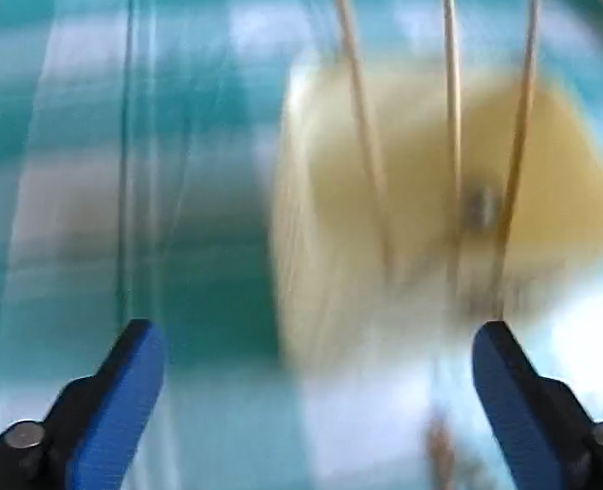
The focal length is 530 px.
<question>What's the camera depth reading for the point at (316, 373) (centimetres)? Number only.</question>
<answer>28.3</answer>
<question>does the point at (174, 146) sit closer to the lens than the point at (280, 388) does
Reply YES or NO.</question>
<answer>NO</answer>
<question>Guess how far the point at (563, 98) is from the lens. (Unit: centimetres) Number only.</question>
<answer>26.0</answer>
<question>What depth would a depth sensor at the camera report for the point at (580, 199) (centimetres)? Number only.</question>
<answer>25.3</answer>
